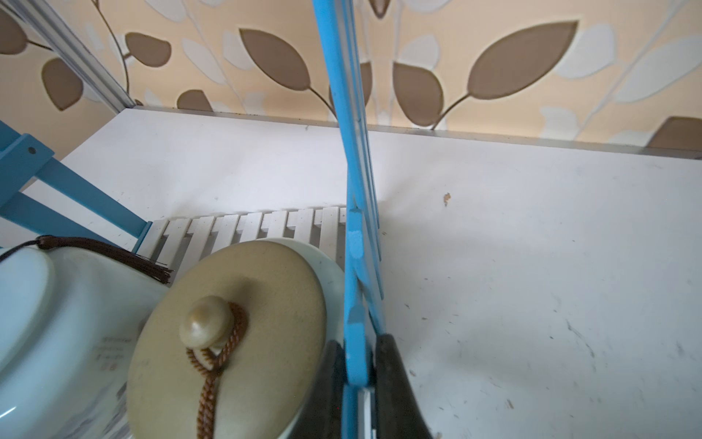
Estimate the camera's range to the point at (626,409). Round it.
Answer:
18cm
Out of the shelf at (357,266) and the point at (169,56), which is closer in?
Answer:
The shelf at (357,266)
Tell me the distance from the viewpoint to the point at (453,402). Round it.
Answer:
19cm
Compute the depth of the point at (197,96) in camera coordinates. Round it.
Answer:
43cm
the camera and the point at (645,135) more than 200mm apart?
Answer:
Yes
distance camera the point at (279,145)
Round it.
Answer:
40cm
